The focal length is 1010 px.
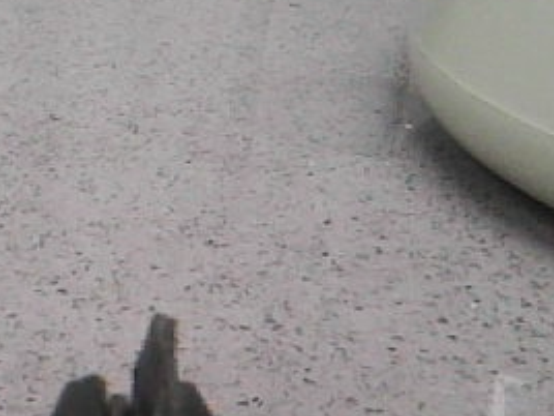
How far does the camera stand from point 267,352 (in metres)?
0.251

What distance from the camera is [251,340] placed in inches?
10.04

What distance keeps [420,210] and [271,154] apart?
57mm

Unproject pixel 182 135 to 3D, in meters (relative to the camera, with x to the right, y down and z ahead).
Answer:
(-0.034, -0.026, 0.362)

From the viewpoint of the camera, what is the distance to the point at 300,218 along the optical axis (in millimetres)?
317

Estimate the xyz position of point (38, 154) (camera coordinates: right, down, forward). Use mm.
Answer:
(-80, -18, 334)

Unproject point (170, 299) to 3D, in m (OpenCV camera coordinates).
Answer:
(-0.028, 0.024, 0.266)

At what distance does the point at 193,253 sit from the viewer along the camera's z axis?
0.949ft

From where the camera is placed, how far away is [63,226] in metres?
0.292

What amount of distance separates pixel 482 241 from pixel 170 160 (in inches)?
4.07

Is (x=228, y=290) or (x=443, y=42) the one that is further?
(x=443, y=42)

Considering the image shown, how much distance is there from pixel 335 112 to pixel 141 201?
0.113m

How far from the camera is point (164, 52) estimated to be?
43.8cm

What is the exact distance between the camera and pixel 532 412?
0.245m

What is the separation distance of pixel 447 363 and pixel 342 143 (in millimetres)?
131

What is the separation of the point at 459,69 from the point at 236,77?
0.395 feet

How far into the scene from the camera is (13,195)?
305mm

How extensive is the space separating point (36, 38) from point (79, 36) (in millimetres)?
20

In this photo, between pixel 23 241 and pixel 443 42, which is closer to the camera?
pixel 23 241

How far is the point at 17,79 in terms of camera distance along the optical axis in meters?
0.391
